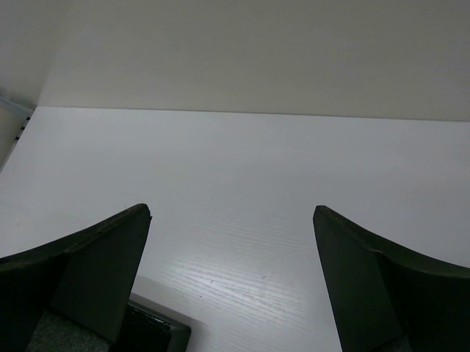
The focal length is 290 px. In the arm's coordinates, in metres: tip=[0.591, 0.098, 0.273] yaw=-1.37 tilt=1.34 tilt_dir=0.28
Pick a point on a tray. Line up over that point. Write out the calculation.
Tray: pixel (150, 334)
Spot straight below the gripper: (305, 271)
Offset right in the image ≈ -0.186 m
Offset up in the image ≈ -0.071 m
Image right, in the arm's axes = (cos(yaw), sin(yaw)) = (cos(-1.37), sin(-1.37)) = (0.199, -0.980)
Image up, in the arm's axes = (-sin(yaw), cos(yaw)) = (0.980, 0.199)
Move = offset right × image right + offset up × image up = -0.186 × (0.199, -0.980) + (-0.071) × (0.980, 0.199) = (-0.107, 0.168) m
Goal = tip + move = (0.591, 0.098) + (-0.107, 0.168) = (0.484, 0.266) m
Distance to move = √((-0.107)² + 0.168²) = 0.199 m
Lined up already (within 0.02 m)? 0.199 ≥ 0.02, so no
